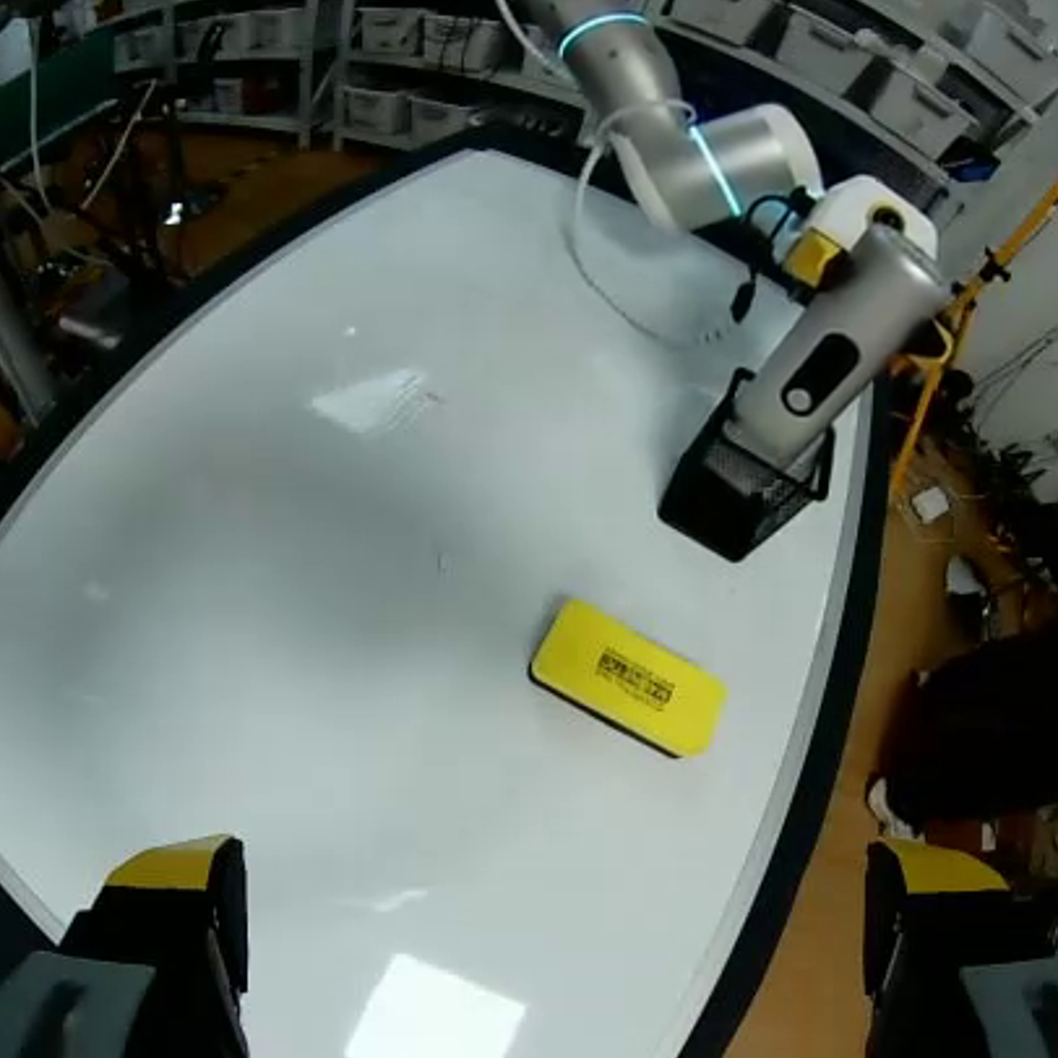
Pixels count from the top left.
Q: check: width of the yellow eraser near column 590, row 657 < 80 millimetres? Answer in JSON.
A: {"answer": true}
